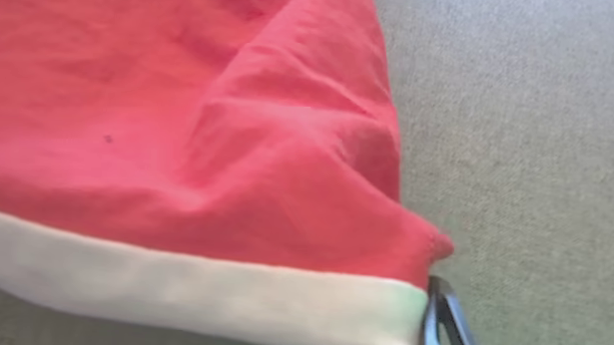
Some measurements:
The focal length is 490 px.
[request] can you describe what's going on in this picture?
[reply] a piece of red cloth with a white band along its lower edge is spread, a bit rumpled, over a plain greyish surface. a dark, shiny gripper tip is at the bottom, right by the corner of the cloth. the picture is a little blurry.
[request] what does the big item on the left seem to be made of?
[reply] soft woven or knit fabric
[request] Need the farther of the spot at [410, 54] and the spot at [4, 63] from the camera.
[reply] The spot at [410, 54], it's more distant.
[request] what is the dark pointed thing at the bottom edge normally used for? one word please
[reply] gripping
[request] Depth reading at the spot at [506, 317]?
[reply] Maybe 14.0 centimetres.
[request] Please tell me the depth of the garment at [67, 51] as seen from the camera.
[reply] Close to 16.3 centimetres.
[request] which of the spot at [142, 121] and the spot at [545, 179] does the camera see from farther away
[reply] The farther one is the spot at [545, 179].
